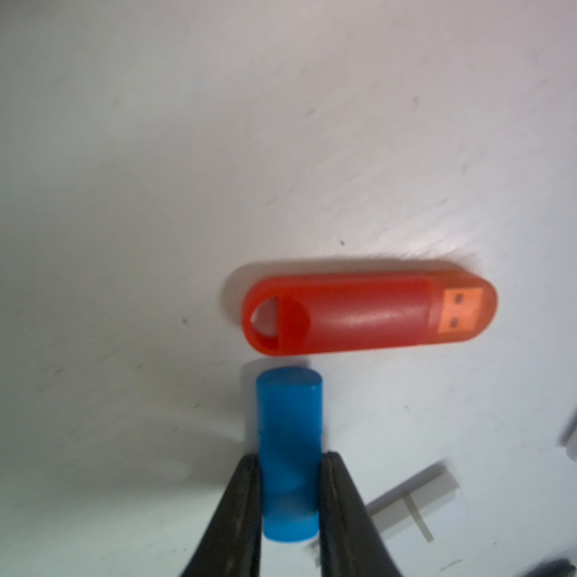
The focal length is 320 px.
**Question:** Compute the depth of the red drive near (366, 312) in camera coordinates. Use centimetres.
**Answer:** 7.5

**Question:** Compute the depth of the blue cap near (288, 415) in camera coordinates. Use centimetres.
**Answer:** 8.2

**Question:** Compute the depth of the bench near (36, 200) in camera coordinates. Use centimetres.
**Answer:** 6.2

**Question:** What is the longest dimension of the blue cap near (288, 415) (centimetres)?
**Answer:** 4.9

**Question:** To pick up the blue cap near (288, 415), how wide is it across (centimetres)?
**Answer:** 1.7

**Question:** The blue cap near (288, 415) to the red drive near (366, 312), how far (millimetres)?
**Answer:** 32

